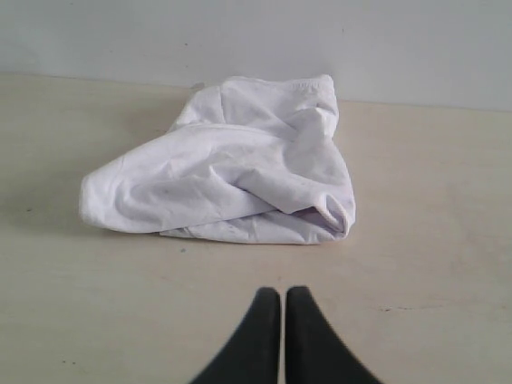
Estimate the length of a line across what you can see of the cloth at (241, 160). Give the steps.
Physical size ≈ 22.6 cm
Opposite edges: (109, 163), (341, 158)
Size in pixels = √((341 − 109)² + (163 − 158)²) = 232 px
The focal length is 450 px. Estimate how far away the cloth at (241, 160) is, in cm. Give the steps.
Distance = focal length × physical size ÷ size in pixels = 450 × 22.6 ÷ 232 = 43.8 cm
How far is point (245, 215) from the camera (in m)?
0.399
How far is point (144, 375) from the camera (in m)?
0.298
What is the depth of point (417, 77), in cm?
62.4
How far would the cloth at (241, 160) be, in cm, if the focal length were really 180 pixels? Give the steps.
Distance = focal length × physical size ÷ size in pixels = 180 × 22.6 ÷ 232 = 17.5 cm
